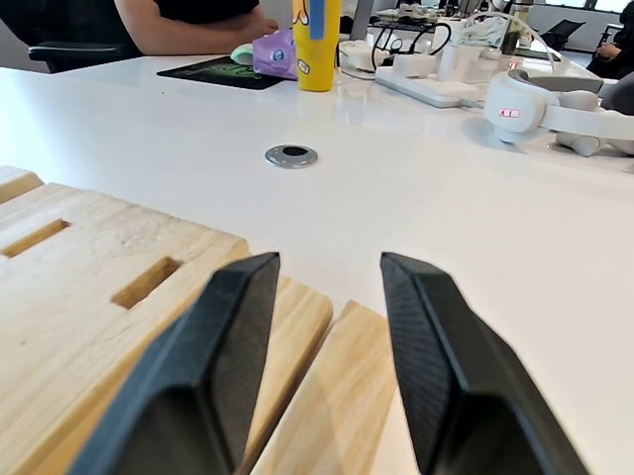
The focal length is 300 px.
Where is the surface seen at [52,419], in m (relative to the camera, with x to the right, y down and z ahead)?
(-0.094, 0.058, 0.103)

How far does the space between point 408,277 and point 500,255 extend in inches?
7.05

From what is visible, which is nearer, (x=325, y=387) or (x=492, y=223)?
(x=325, y=387)

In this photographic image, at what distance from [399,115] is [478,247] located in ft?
1.092

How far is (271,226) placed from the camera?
0.235 metres

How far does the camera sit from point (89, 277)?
154mm

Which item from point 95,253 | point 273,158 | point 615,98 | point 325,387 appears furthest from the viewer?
point 615,98

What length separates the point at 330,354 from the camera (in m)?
0.131

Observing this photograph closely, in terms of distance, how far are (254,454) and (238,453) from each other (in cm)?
4.3

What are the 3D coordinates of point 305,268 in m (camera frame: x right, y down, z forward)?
(-0.011, 0.011, 0.200)

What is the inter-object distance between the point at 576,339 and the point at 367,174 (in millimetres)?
216

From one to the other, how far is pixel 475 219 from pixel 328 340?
0.185m

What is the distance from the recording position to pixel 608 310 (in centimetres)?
18.1

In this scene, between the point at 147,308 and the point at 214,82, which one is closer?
the point at 147,308

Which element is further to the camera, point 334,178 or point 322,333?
point 334,178

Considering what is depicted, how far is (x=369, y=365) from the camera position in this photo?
12.8cm

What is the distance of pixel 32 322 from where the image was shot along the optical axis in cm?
13.2

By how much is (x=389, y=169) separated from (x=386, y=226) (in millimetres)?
106

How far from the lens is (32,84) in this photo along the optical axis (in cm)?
50.9

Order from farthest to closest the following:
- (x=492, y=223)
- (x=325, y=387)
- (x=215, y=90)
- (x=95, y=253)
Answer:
1. (x=215, y=90)
2. (x=492, y=223)
3. (x=95, y=253)
4. (x=325, y=387)

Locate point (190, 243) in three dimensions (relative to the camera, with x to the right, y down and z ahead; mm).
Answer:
(-77, -5, 177)

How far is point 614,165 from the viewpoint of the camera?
0.352 metres

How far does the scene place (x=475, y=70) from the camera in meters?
0.593
